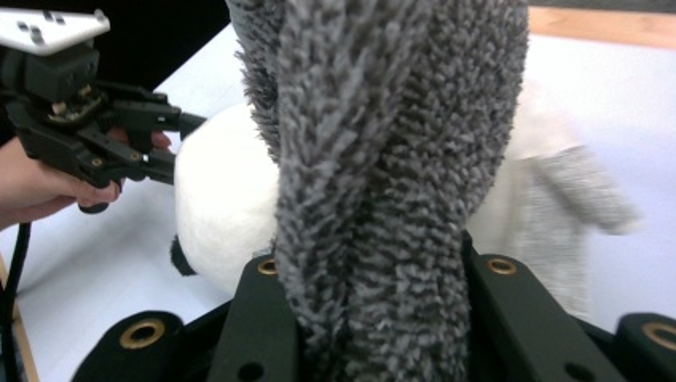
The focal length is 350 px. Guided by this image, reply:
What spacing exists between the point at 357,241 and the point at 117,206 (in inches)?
17.10

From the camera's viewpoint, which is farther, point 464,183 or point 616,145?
point 616,145

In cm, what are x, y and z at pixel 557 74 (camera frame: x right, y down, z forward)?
(18.9, -10.1, 29.4)

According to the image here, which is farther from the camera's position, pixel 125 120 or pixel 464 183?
pixel 125 120

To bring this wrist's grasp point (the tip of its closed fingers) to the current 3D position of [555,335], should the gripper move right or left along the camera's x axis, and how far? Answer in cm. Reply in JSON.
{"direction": "right", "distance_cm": 2.7}

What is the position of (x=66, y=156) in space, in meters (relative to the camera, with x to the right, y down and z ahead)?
(-0.186, -0.024, 0.236)

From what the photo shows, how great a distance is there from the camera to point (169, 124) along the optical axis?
27.8 cm

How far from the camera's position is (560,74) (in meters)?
0.29

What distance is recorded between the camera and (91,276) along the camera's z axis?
35.5cm

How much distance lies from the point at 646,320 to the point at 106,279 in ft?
1.34

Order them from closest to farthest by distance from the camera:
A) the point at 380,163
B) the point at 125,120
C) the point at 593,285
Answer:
the point at 380,163 → the point at 593,285 → the point at 125,120

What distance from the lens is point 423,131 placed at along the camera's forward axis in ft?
0.20

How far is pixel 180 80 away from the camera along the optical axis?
51.1 cm

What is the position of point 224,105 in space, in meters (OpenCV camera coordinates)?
(-0.143, -0.109, 0.438)

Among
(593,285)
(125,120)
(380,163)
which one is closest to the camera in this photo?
(380,163)

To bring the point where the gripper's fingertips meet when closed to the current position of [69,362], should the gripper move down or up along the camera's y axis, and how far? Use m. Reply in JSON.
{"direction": "down", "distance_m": 0.142}

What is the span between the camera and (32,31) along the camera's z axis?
203 mm

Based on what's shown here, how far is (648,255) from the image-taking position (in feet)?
0.65

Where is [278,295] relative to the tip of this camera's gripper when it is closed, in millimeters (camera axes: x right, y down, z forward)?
(-21, 13, -42)

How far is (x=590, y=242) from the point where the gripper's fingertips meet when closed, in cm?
18.1

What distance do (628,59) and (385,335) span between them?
0.34 m

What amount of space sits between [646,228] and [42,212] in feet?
1.44

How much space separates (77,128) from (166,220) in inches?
5.66

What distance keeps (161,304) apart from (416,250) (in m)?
0.31

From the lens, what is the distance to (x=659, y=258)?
7.73 inches

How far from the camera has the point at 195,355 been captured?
6.6cm
